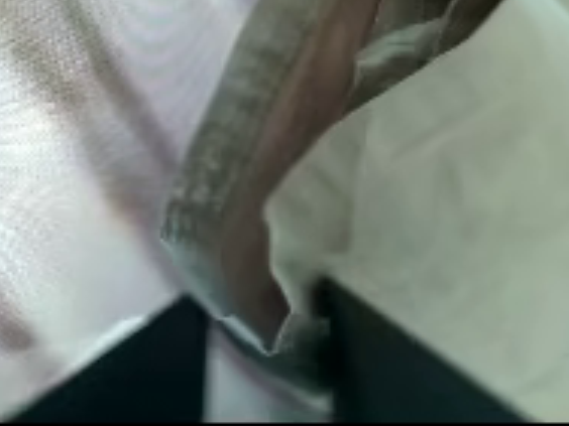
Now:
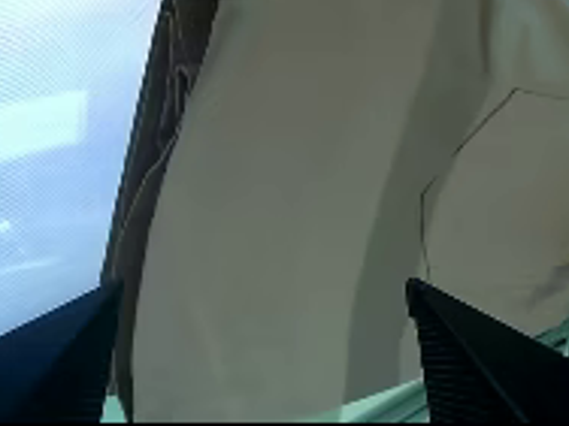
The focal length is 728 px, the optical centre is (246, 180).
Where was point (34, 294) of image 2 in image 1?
out of view
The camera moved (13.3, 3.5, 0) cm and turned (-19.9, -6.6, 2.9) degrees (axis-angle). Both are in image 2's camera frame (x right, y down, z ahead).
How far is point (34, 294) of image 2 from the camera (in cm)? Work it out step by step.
Match in image 1: out of view, so can't triangulate
Depth ≈ 25.5 cm
